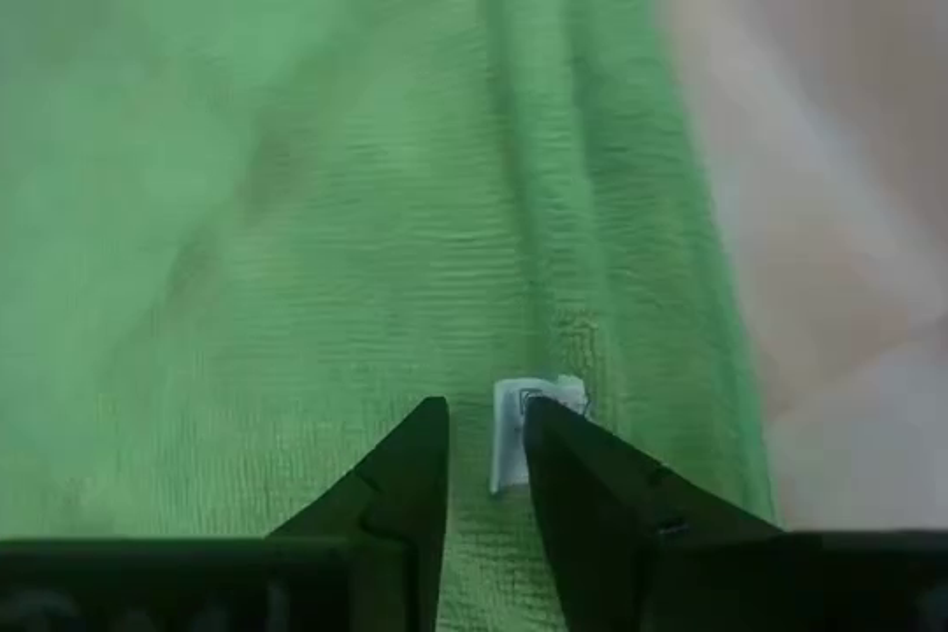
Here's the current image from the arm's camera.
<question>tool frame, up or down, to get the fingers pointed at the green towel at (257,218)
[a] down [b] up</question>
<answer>b</answer>
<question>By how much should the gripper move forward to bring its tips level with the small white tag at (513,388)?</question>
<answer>0.8 cm.</answer>
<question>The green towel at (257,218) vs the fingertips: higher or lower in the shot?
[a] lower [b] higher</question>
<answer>b</answer>
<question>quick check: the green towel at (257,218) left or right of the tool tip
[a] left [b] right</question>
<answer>a</answer>
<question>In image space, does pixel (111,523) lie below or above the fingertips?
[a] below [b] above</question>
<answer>a</answer>
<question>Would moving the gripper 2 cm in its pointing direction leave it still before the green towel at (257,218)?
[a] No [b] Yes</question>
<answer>b</answer>
